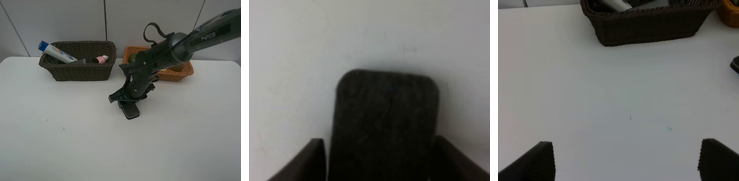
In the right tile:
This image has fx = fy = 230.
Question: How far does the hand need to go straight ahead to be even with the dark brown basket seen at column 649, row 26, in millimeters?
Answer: ~417 millimeters.

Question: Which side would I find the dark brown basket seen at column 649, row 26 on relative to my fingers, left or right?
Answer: Right.

